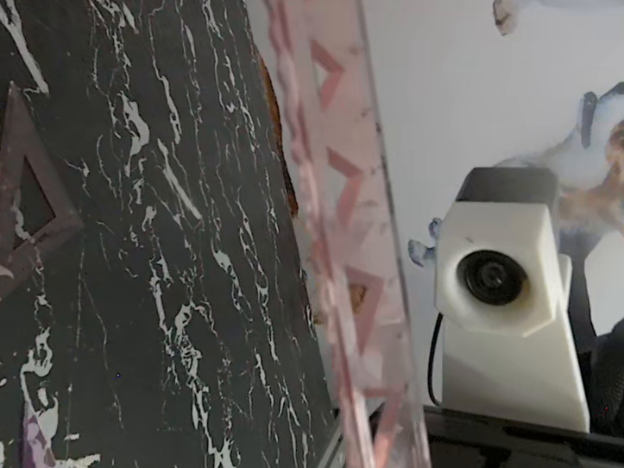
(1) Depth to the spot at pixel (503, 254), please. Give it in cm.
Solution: Approx. 17.9 centimetres.
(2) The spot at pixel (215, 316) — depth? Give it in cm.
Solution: Approx. 50.7 centimetres.
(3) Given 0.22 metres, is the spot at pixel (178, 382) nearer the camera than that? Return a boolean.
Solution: False
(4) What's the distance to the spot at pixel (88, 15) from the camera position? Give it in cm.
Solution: Approx. 41.1 centimetres.
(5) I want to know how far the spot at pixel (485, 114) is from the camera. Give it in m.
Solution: Approx. 0.660 metres.
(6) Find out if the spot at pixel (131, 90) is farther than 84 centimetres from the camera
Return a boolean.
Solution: False
